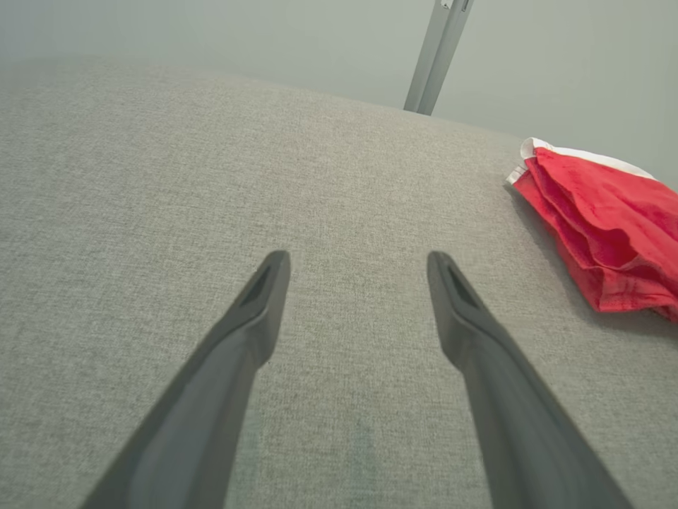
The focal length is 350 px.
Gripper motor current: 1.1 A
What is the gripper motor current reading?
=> The gripper motor current is 1.1 A.
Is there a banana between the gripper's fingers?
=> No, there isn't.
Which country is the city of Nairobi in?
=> Nairobi is in Kenya.
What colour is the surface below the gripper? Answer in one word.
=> Grey
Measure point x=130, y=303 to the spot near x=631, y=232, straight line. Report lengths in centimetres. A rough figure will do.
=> 28 cm.
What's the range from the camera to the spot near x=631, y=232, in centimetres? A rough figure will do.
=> 20 cm.
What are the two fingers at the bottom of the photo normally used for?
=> Gripping and picking things up.
